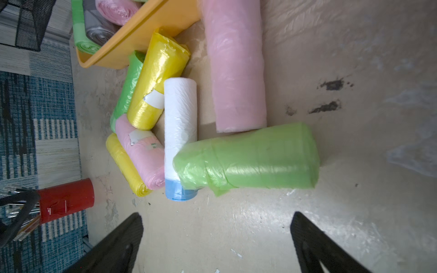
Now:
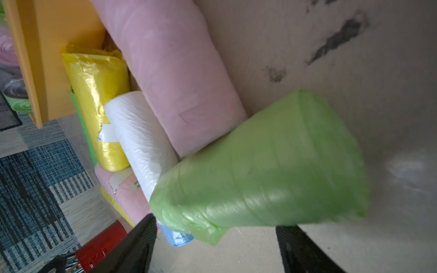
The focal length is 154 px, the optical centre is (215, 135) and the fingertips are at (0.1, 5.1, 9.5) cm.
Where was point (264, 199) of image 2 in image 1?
[271, 169]
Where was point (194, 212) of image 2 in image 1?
[217, 168]
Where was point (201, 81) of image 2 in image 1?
[254, 96]
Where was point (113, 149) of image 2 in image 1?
[148, 111]
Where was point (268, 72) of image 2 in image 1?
[287, 108]
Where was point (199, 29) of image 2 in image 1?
[262, 69]
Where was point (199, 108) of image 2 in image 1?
[247, 109]
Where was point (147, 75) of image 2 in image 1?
[226, 79]
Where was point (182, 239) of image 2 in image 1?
[181, 196]
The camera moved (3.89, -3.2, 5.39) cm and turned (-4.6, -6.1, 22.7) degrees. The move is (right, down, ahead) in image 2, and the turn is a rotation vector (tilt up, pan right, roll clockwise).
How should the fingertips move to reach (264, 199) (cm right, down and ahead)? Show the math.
In image 1: (271, 169)
Lens distortion: small
With the camera's turn undone = (271, 169) rotated by (4.6, 6.1, -22.7) degrees = (296, 130)
Parallax in y = 130 - 199 = -69 px
Pixels from centre = 130 - 135 = -5 px
Depth = (focal length * move down - pixels from centre * move ahead) / parallax = (154 * (-3.2) - (-5) * 5.39) / (-69) = (-492.8 - (-26.95)) / (-69) = -465.85 / (-69) = 6.8 cm
Right of the camera ≈ 2.2 cm
Down from the camera ≈ 2.6 cm
Offset = (right, down, depth) - fingertips = (2.2, 2.6, 6.8) - (0.1, 5.1, 9.5) = (2.1, -2.5, -2.7) cm
Between the fingers? no
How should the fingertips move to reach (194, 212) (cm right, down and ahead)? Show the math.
In image 1: (217, 168)
Lens distortion: small
With the camera's turn undone = (217, 168) rotated by (4.6, 6.1, -22.7) degrees = (243, 149)
Parallax in y = 149 - 212 = -63 px
Pixels from centre = 149 - 135 = 14 px
Depth = (focal length * move down - pixels from centre * move ahead) / parallax = (154 * (-3.2) - 14 * 5.39) / (-63) = (-492.8 - 75.46) / (-63) = -568.26 / (-63) = 9.0 cm
Right of the camera ≈ -1.3 cm
Down from the camera ≈ 4.2 cm
Offset = (right, down, depth) - fingertips = (-1.3, 4.2, 9.0) - (0.1, 5.1, 9.5) = (-1.4, -0.9, -0.5) cm
Between the fingers? yes
